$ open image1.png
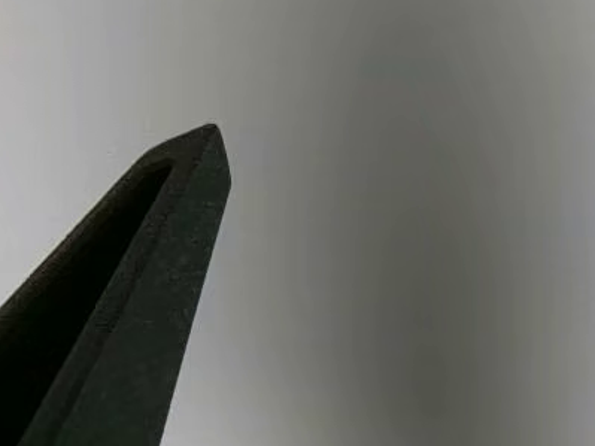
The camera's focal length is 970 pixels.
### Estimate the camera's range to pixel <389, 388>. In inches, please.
approx. 10.0 inches

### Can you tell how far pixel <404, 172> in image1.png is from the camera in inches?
approx. 8.6 inches

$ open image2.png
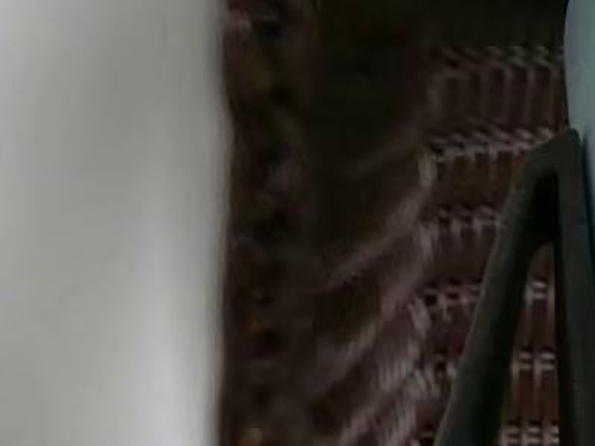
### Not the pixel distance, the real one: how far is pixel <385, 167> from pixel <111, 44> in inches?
approx. 3.5 inches

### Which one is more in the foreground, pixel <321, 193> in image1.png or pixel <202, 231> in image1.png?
pixel <202, 231> in image1.png

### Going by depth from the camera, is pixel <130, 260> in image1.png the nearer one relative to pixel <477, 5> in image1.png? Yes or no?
yes

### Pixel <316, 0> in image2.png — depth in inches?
approx. 6.8 inches

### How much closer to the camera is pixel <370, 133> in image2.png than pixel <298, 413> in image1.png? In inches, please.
1.8 inches

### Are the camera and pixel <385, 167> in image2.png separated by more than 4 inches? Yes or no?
yes

